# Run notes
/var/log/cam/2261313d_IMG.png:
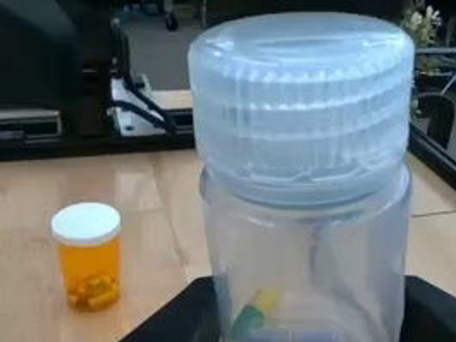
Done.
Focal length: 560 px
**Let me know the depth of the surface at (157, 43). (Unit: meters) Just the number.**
3.718

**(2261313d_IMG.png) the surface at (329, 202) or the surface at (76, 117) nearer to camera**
surface at (329, 202)

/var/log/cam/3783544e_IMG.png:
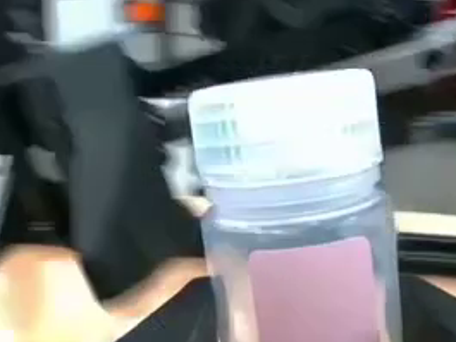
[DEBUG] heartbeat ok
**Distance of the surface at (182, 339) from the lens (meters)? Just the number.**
0.075

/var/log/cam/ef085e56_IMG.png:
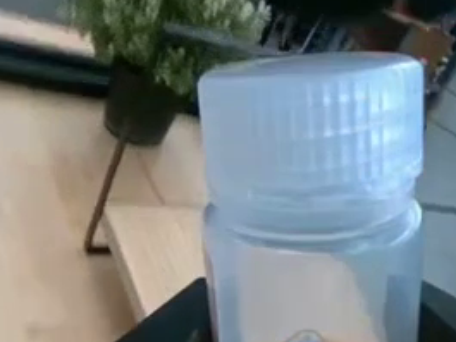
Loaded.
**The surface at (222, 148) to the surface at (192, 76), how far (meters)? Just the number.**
0.417

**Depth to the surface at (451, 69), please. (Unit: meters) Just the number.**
3.539

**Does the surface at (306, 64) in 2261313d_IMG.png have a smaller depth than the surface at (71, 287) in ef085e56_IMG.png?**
Yes

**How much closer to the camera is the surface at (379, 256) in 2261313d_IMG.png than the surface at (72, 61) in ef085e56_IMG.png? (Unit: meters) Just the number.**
0.539

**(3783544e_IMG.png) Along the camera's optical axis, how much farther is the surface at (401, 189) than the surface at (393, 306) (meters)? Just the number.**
2.952

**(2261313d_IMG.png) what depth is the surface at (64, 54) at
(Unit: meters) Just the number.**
0.074

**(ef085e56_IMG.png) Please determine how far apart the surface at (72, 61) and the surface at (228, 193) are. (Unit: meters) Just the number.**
0.585

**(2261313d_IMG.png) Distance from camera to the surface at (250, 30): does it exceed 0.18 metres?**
No

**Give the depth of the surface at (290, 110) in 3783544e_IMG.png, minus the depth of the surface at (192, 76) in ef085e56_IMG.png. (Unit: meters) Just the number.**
-0.399

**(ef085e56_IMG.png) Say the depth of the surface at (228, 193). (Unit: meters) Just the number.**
0.079

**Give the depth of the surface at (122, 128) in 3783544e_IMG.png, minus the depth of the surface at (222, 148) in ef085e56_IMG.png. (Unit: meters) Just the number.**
0.057

